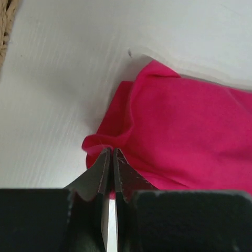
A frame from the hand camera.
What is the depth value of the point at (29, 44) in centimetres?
About 17.3 cm.
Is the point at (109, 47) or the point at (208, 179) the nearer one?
The point at (109, 47).
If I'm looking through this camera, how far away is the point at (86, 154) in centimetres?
About 20.4 cm.
